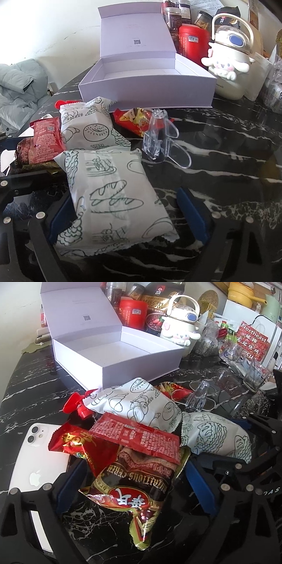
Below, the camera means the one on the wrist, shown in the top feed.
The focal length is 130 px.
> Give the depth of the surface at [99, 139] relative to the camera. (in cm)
13.9 centimeters.
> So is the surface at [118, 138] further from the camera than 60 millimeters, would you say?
Yep.
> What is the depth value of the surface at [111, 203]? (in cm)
6.3 centimeters.
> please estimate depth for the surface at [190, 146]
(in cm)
15.8 centimeters.
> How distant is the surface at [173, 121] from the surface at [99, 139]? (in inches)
4.4 inches.
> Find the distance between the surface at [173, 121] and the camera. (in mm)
192 millimeters.
